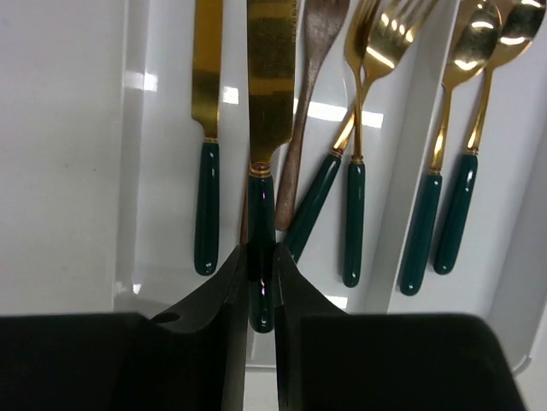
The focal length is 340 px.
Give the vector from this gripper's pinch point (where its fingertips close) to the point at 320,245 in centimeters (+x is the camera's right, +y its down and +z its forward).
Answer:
(3.5, 0.5, 7.3)

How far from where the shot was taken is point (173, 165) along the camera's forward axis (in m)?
0.200

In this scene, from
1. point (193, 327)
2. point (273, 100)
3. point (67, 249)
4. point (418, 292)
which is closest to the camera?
point (193, 327)

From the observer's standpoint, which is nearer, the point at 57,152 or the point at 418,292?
the point at 57,152

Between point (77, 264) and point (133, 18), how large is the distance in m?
0.149

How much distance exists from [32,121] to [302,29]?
16.2 centimetres

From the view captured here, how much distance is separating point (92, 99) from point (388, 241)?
7.79 inches

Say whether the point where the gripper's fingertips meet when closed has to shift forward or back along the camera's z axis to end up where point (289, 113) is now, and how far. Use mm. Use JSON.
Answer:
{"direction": "back", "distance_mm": 28}

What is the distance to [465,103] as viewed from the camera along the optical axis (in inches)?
8.44

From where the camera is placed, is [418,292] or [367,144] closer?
[367,144]

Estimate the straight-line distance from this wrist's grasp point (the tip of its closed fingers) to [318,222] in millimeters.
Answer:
77

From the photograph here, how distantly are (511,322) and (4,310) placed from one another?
340mm

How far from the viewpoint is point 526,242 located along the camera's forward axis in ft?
0.766

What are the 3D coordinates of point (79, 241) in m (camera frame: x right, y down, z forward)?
(-0.121, 0.020, 0.208)

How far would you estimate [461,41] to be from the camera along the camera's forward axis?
0.192m

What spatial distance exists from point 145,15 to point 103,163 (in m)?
0.086

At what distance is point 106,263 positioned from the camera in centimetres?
21.3

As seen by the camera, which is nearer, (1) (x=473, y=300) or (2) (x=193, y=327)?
(2) (x=193, y=327)

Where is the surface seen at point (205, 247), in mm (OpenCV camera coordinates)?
(-42, 24, 204)

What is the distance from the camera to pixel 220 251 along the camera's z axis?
21.5 cm

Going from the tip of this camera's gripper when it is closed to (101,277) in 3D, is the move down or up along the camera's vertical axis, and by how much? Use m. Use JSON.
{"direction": "down", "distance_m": 0.025}

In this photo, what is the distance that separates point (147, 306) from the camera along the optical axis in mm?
218

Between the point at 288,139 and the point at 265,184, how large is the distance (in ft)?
0.065

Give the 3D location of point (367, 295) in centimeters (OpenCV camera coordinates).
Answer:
(6.5, 6.1, 23.5)

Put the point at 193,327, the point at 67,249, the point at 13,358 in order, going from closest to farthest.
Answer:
the point at 13,358, the point at 193,327, the point at 67,249

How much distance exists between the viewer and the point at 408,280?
0.227 meters

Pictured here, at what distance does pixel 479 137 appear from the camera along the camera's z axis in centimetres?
21.7
